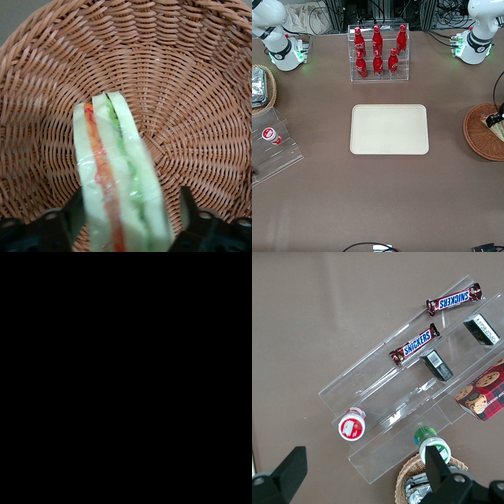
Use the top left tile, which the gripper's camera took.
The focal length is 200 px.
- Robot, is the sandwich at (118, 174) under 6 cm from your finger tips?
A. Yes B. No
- A
